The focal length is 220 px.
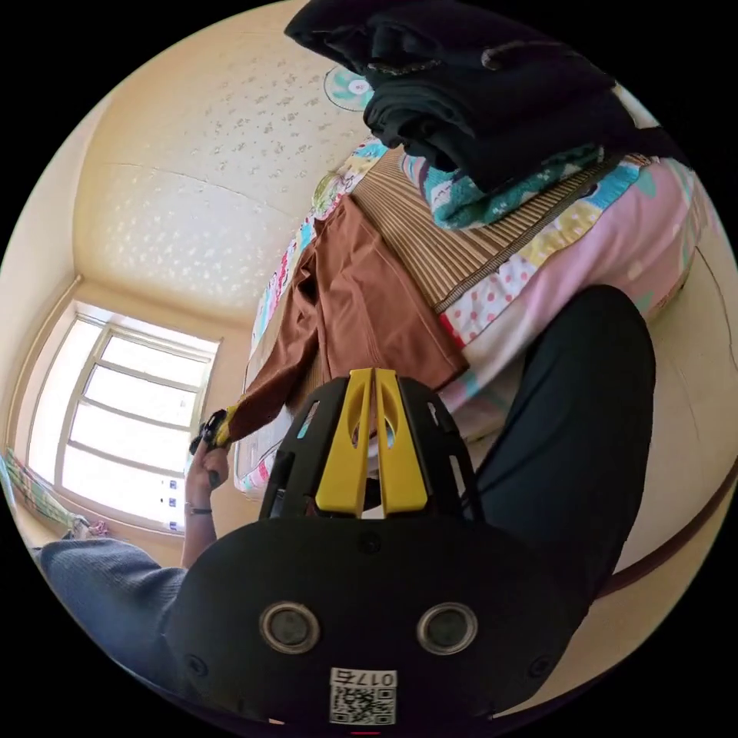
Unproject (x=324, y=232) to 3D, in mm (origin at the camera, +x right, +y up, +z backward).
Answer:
(-146, 468, -603)

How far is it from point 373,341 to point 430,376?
0.094 meters

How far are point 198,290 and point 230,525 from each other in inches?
71.68

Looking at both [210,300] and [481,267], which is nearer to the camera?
[481,267]

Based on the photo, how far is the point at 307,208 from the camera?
3.669ft

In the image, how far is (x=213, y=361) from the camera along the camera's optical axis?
150.7 centimetres

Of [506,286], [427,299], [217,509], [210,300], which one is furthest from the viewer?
[210,300]

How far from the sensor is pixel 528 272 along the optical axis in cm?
14.4

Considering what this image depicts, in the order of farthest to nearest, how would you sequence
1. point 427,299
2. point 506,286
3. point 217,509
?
1. point 217,509
2. point 427,299
3. point 506,286

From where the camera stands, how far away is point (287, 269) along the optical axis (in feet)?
3.429

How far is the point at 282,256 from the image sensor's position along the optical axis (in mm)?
1354

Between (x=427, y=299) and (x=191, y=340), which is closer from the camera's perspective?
(x=427, y=299)

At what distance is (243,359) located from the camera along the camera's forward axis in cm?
167.1

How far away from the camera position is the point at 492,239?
175mm

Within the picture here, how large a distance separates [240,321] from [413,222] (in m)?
1.960

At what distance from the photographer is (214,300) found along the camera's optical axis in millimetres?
1512

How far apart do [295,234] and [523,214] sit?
4.894 ft

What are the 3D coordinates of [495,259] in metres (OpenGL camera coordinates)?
(0.121, 0.113, -0.170)

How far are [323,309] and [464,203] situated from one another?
343mm

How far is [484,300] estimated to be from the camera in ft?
0.582

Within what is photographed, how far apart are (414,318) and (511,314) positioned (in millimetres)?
101

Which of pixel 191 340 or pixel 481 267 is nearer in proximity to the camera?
pixel 481 267

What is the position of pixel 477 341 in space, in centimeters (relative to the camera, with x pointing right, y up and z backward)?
(9.9, 3.3, -18.3)
